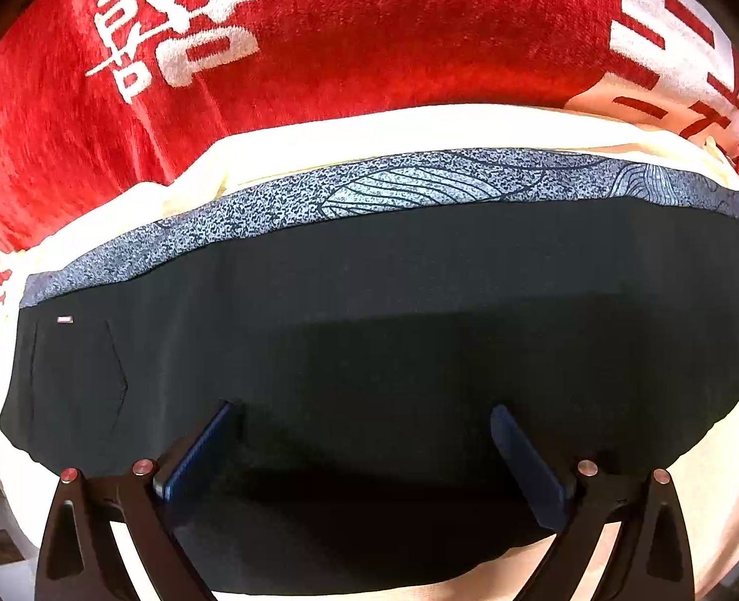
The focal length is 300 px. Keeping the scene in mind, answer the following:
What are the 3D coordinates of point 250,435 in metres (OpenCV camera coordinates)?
(-0.059, 0.067, 0.132)

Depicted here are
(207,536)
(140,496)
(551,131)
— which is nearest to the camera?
(140,496)

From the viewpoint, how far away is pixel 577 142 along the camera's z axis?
0.147 meters

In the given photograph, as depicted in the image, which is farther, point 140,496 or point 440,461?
point 440,461

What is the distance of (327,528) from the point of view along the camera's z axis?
0.111 meters

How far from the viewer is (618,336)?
11.5 cm

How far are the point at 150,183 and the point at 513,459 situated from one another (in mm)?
290

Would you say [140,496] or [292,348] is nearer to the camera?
[140,496]

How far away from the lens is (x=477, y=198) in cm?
15.2

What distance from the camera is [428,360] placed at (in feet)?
0.457

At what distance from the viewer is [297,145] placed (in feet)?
0.558

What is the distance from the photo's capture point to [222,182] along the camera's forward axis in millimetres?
175

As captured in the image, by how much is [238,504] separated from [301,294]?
116mm

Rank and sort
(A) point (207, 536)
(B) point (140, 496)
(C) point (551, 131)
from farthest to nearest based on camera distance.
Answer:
(C) point (551, 131) → (A) point (207, 536) → (B) point (140, 496)

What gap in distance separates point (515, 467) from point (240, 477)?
126 mm

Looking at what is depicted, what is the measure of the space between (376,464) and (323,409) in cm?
3.6

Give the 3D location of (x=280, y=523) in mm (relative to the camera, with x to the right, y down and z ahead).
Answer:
(-43, 106, 113)

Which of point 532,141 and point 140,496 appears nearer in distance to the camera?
point 140,496

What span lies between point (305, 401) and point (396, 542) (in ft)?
0.267

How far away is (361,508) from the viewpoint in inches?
4.52

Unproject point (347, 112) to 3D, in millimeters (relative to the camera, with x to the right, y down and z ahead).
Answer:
(-14, -127, 177)

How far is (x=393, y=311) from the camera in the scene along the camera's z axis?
5.66 inches

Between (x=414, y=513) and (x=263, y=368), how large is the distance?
0.102 metres
